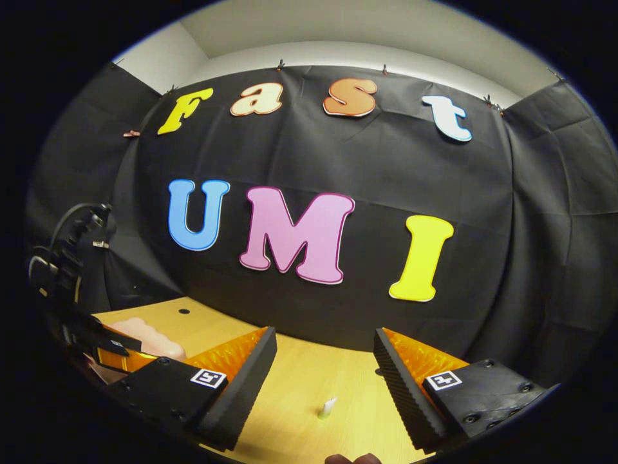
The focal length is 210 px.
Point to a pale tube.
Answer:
(327, 408)

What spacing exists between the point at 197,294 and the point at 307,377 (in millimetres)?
657

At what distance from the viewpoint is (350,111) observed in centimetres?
59.3

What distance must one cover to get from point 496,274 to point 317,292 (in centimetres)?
66.0

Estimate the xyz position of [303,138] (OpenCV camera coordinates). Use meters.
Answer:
(-0.024, -0.355, 0.632)

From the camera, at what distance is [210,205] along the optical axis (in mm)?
712

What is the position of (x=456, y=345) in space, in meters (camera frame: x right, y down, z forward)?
(0.565, 0.503, 0.529)

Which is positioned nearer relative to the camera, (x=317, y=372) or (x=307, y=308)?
(x=317, y=372)

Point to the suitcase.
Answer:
[150, 345]

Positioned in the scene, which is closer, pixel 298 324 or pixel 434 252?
pixel 434 252

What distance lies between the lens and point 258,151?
66.8 cm

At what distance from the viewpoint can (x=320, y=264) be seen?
0.627 meters

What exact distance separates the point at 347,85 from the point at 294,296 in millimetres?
902

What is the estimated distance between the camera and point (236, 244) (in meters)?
0.697

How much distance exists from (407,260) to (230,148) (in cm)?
77.1

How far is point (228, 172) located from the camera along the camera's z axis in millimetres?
695

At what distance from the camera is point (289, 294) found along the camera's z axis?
0.665 metres

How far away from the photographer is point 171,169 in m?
0.762
